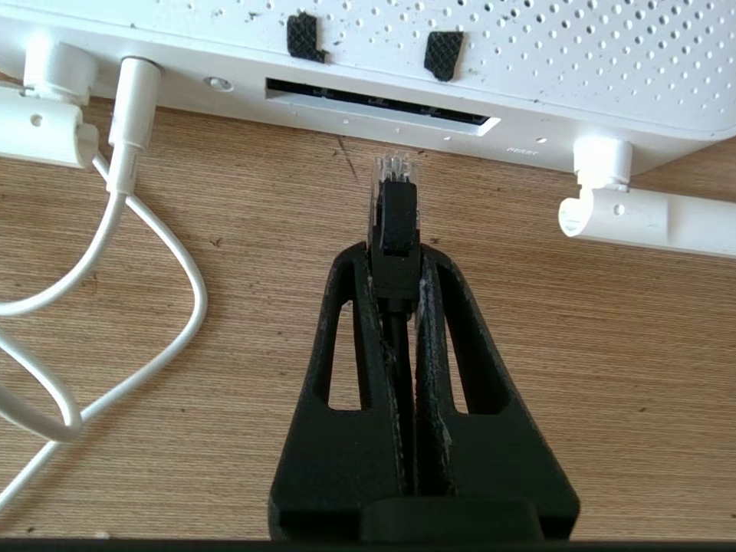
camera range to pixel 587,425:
0.147 metres
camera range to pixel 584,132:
0.124 metres
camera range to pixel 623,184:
0.129 metres
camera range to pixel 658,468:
0.151 metres
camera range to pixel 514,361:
0.144 metres
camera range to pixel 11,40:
0.108 metres
